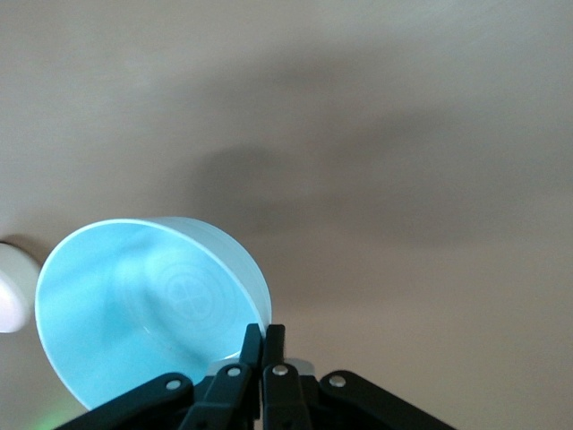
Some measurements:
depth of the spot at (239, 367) Roughly 11.8 centimeters.
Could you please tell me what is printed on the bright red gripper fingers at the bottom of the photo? The gripper fingers are actually black rather than red, and I can't see any printing on them.
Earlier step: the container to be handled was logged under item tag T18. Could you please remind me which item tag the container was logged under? The container was logged under item tag T18.
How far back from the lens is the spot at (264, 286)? The depth is 17.4 centimeters.
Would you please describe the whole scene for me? A light blue, round, open container lies tipped on a plain greyish-beige surface, with its opening facing the camera. Black gripper fingers reach in from the bottom edge next to it, and part of a white rounded object shows at the left edge. Soft shadows fall across the otherwise empty surface.
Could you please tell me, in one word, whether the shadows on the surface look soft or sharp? Soft
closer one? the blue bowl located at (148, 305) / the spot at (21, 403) The blue bowl located at (148, 305).
